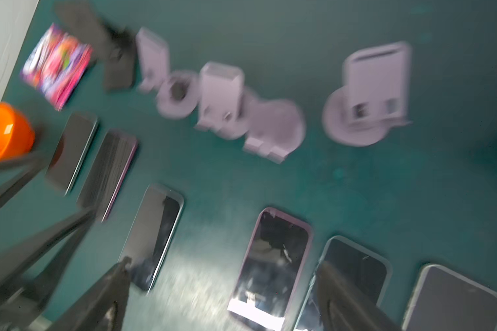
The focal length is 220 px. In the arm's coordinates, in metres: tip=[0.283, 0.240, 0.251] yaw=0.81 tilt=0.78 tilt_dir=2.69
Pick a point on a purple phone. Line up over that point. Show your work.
Purple phone: at (274, 261)
Spot straight below the gripper: (267, 231)
Offset right in the image ≈ 0.006 m
Offset up in the image ≈ -0.037 m
Image right, in the arm's axes = (cos(yaw), sin(yaw)) = (cos(0.81), sin(0.81)) = (0.689, 0.724)
Image up, in the arm's axes = (-sin(yaw), cos(yaw)) = (-0.724, 0.689)
Move = offset right × image right + offset up × image up = 0.006 × (0.689, 0.724) + (-0.037) × (-0.724, 0.689) = (0.031, -0.021) m
Goal = tip + move = (0.283, 0.240) + (0.031, -0.021) = (0.314, 0.219) m
Length of the move = √(0.031² + (-0.021)²) = 0.037 m
Already lined up (within 0.02 m)? 0.037 ≥ 0.02, so no
